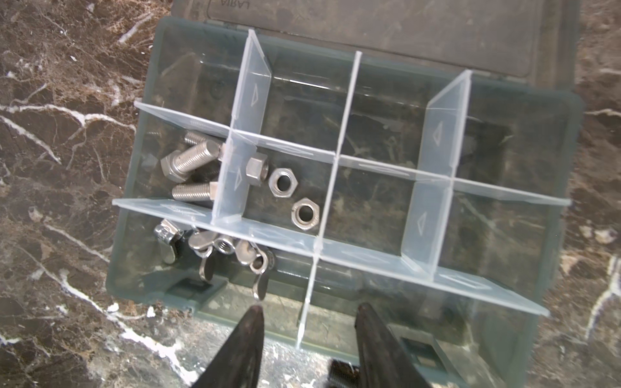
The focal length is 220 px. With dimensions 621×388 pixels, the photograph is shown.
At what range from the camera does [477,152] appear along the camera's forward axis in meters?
0.189

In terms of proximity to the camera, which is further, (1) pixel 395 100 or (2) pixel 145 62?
(2) pixel 145 62

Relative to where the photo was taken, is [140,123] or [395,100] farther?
[395,100]

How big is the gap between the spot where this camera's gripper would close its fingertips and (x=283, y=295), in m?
0.113

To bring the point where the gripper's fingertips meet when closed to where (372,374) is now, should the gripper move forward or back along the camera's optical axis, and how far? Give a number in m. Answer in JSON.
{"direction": "back", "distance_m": 0.021}

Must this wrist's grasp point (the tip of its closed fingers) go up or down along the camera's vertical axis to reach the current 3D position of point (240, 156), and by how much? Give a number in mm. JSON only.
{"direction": "up", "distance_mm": 76}

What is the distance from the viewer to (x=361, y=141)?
0.641 feet

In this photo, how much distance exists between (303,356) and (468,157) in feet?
0.728

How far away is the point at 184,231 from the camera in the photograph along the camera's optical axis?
19.9cm

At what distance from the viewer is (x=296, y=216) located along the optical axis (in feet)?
0.614

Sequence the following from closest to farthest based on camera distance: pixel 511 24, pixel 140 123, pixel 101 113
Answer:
pixel 140 123
pixel 511 24
pixel 101 113

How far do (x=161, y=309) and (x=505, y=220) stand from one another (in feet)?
1.033

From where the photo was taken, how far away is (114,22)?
21.4cm

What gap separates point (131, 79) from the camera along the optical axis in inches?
8.37

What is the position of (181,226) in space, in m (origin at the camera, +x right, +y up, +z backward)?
(-0.110, -0.028, -0.188)

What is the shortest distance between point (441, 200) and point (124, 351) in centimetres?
30.9

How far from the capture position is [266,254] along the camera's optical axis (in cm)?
18.3

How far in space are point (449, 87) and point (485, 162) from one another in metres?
0.080

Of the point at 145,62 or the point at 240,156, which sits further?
the point at 145,62

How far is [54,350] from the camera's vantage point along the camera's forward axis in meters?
0.217

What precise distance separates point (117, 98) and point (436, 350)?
35.6 cm

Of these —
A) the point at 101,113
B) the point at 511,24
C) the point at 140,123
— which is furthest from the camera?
the point at 101,113

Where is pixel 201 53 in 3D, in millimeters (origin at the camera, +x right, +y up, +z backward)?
(-96, 116, -195)

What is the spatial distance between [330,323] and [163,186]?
0.186 meters

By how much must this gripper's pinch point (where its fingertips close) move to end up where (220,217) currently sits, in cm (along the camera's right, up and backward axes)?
(-6.3, 3.4, -5.9)

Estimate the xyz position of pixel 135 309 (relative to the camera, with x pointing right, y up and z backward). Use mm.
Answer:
(-169, -106, -211)

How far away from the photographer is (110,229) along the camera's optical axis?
0.213m
